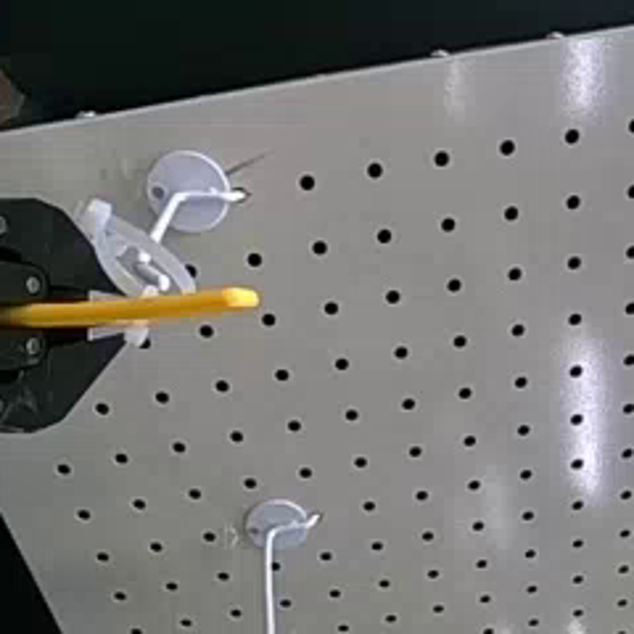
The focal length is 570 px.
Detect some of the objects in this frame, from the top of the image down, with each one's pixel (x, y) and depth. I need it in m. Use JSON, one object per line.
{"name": "white pegboard hook", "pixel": [186, 191], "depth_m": 0.234}
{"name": "white pegboard hook", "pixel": [281, 524], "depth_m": 0.303}

